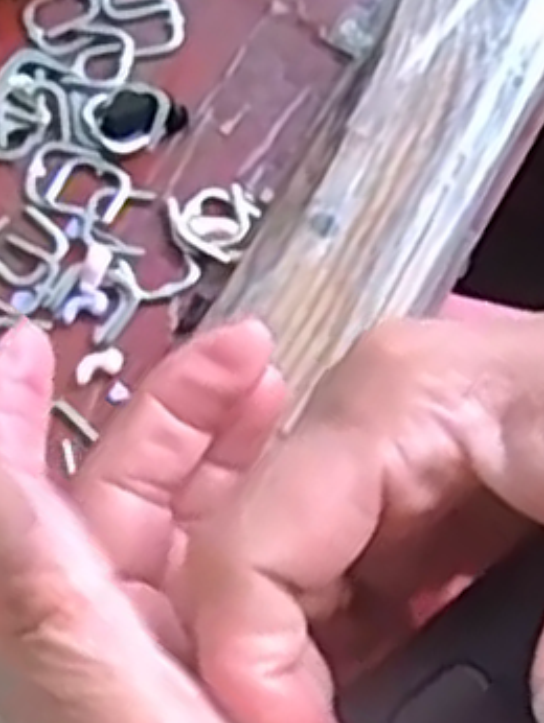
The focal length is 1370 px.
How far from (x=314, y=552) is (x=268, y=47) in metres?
0.199

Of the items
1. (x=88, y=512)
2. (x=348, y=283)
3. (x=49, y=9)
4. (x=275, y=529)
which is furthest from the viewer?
(x=49, y=9)

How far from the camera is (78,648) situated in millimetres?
185

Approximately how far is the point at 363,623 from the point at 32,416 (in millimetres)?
69

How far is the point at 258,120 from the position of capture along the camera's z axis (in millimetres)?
355

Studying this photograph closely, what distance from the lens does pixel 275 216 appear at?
0.337 metres

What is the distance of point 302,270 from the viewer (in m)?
0.326

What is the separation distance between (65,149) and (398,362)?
16.7 centimetres

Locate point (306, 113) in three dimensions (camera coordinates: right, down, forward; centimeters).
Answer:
(0.8, -6.3, 35.5)

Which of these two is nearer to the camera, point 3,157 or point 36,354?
point 36,354

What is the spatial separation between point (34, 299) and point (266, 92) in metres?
0.082

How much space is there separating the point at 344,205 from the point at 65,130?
0.074 metres

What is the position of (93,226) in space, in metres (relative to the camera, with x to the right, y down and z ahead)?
(-0.044, -0.034, 0.340)

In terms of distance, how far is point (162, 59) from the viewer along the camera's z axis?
0.358 metres

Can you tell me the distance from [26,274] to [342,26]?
0.106m

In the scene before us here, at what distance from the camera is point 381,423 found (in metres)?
0.201

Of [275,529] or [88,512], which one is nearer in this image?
[275,529]

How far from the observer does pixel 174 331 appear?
335 mm

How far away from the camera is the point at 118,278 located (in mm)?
335

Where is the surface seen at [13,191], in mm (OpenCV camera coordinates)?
(-65, -43, 342)

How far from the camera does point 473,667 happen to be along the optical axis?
8.16 inches

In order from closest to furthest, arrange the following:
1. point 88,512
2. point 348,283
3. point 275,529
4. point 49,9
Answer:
1. point 275,529
2. point 88,512
3. point 348,283
4. point 49,9

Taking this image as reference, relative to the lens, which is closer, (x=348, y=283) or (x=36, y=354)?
(x=36, y=354)
